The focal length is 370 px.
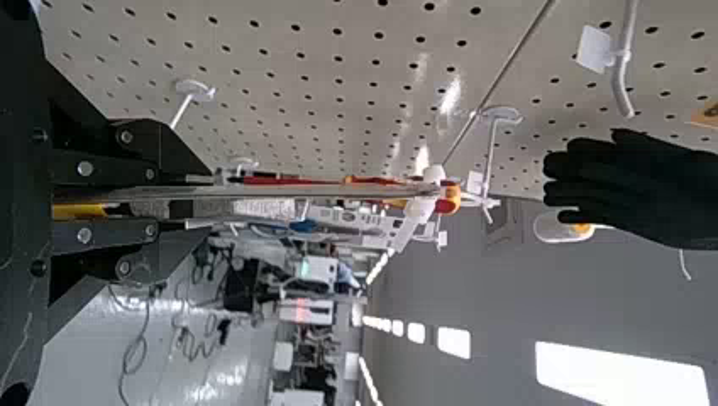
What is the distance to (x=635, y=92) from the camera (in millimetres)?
284

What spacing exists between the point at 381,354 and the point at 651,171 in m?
5.80

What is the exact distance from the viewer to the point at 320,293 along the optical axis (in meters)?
4.47

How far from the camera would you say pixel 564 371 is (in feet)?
6.63

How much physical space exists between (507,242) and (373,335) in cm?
314.3

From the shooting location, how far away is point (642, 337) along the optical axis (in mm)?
1720

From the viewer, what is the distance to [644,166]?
0.951ft

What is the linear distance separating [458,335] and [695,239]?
355.9 cm

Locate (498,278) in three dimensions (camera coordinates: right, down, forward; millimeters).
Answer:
(1186, 654, 3113)

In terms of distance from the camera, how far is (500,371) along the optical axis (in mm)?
2788

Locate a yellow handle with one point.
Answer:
(78,208)

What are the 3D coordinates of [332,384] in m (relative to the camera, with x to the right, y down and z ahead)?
(-0.411, 2.833, 5.628)

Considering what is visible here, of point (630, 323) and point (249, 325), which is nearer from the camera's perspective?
point (630, 323)

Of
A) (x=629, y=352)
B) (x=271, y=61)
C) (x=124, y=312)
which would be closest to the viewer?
(x=271, y=61)

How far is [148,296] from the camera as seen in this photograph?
2.40 m

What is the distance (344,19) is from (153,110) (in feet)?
0.83

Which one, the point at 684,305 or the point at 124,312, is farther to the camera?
the point at 124,312

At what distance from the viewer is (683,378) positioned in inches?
55.60
